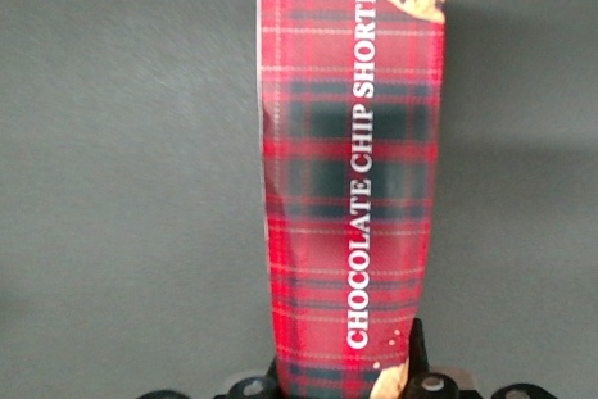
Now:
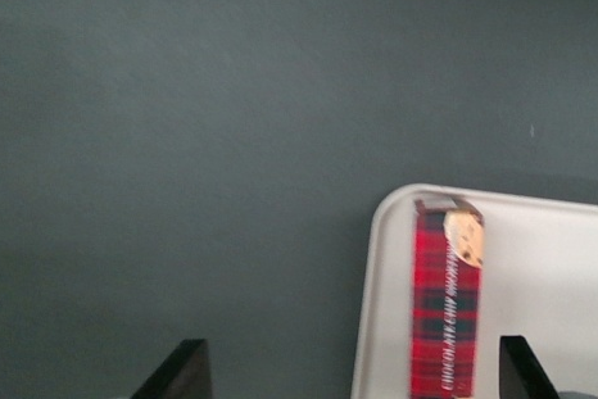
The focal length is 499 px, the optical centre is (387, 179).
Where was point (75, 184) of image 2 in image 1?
out of view
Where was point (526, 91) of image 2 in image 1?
out of view
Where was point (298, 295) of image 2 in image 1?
out of view
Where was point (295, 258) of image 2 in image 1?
out of view
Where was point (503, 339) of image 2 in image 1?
on the gripper
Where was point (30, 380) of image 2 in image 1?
out of view
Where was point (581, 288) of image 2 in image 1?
out of view
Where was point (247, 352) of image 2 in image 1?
out of view
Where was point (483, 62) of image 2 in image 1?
out of view
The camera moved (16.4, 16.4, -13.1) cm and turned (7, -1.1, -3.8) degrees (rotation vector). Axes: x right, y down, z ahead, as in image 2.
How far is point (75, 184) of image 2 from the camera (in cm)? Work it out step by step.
In image 1: out of view, so can't triangulate
Depth by eye ~ 33.9 cm
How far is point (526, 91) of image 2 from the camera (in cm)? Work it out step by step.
In image 1: out of view, so can't triangulate
Depth by eye ~ 34.0 cm
